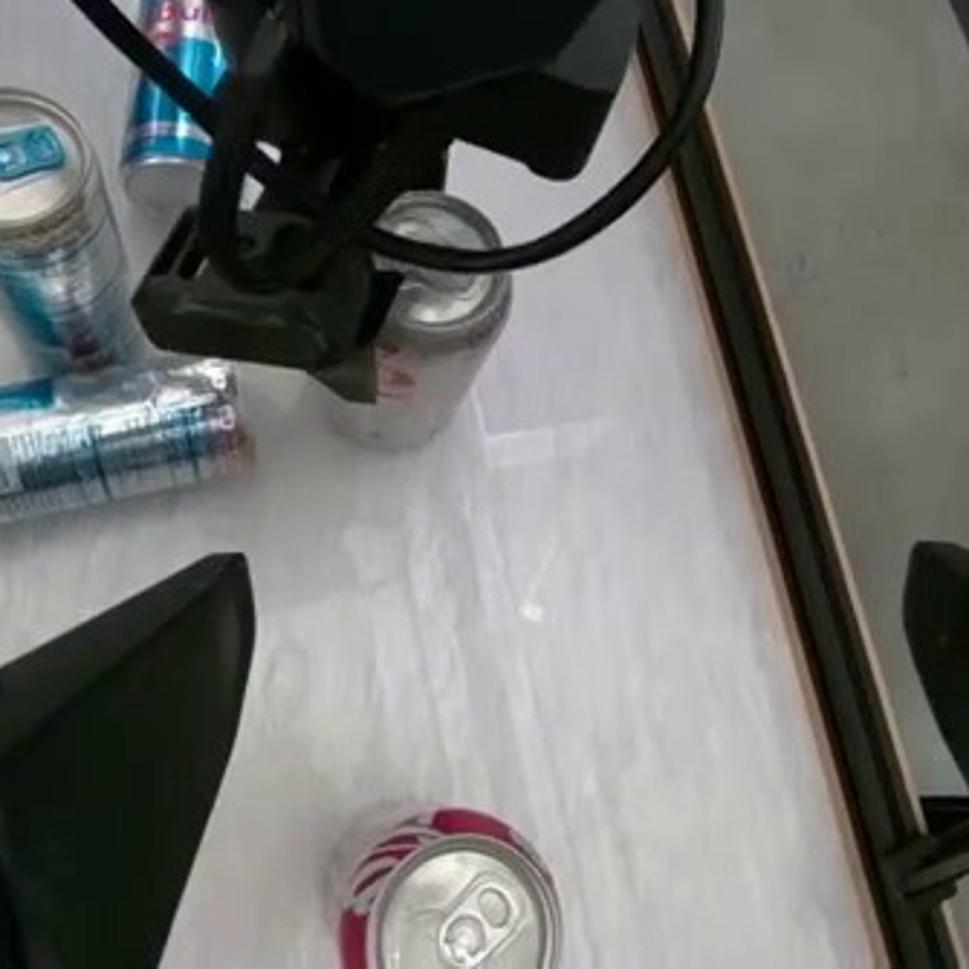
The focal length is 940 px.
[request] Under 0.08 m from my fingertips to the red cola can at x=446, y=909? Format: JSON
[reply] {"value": false}
